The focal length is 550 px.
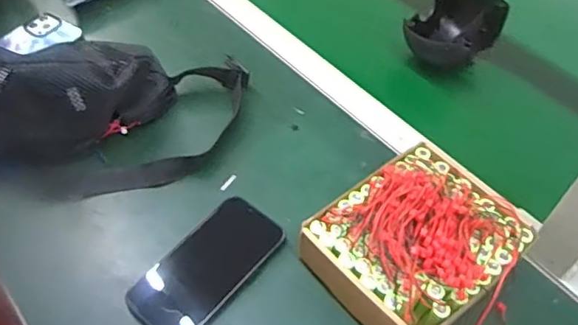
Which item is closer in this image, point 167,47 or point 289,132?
point 289,132

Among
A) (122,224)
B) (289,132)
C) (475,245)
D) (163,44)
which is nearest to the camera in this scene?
(475,245)

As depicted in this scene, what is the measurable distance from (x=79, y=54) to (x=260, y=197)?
0.24 meters

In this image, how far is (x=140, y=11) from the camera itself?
2.439 feet

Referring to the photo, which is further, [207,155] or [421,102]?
[421,102]

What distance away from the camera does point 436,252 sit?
1.479ft

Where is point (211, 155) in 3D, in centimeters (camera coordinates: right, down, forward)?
(-8.3, -0.8, 58.5)

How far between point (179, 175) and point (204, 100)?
0.360 ft

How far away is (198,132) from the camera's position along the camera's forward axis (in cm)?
59.9

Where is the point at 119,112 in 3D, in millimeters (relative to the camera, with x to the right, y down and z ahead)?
(-184, -55, 588)

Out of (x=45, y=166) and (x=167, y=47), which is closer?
(x=45, y=166)

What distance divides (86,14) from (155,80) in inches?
7.60

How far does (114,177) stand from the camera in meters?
0.56

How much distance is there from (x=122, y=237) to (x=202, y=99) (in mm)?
195

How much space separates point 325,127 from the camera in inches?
24.47

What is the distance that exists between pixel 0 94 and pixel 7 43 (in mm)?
162

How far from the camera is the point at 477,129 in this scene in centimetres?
72.9

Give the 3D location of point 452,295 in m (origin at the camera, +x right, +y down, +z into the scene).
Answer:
(0.130, 0.106, 0.449)

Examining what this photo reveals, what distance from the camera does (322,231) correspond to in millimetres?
482

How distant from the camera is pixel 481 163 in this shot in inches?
28.42

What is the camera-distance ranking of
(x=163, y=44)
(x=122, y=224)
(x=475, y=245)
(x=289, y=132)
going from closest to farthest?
(x=475, y=245) < (x=122, y=224) < (x=289, y=132) < (x=163, y=44)

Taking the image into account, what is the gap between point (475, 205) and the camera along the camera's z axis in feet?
1.64

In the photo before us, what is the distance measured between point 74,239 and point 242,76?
257 millimetres
